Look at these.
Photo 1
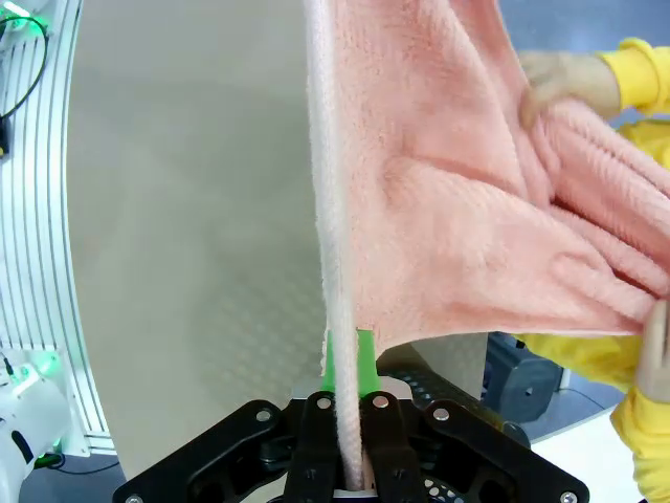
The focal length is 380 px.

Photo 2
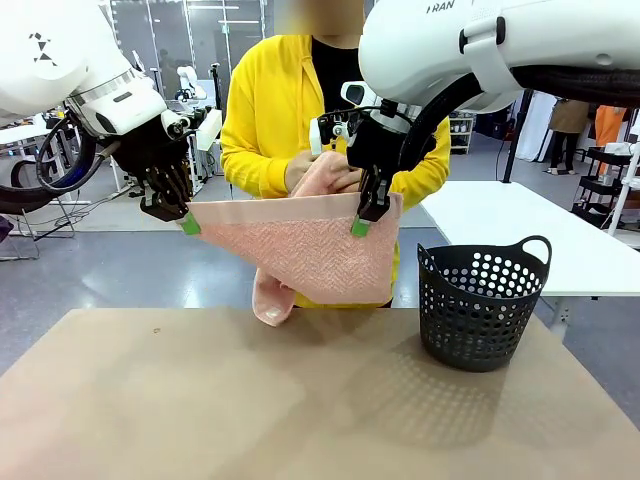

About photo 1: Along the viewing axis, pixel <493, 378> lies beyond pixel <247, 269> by 74.4 cm.
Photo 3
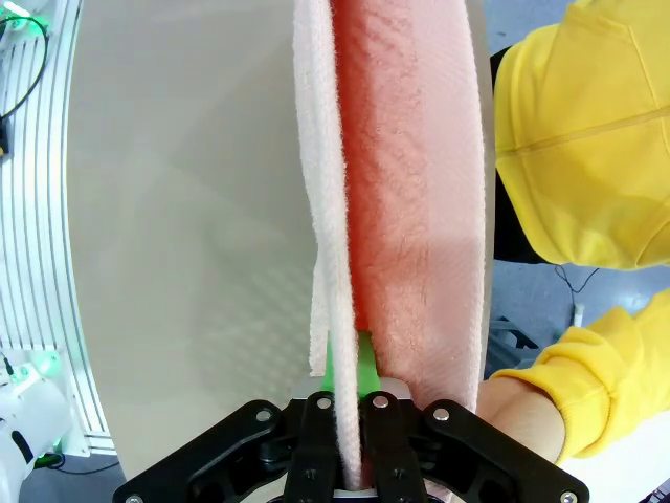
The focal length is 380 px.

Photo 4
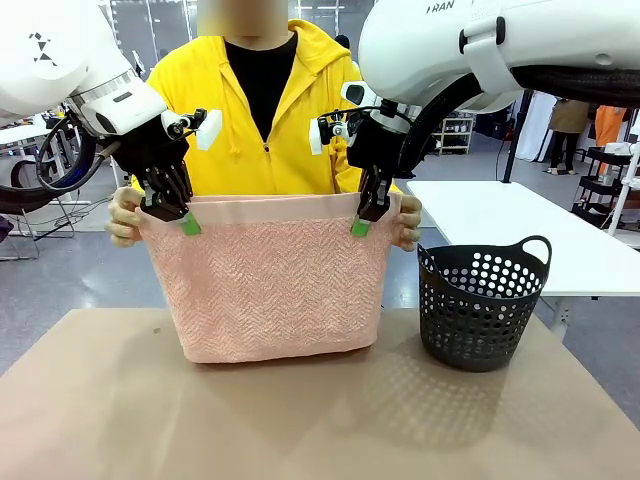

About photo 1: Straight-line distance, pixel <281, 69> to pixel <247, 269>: 25.9 cm.
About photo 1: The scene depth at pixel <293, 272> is 48.1 cm.
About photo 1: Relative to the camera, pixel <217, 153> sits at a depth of 44.0 cm.
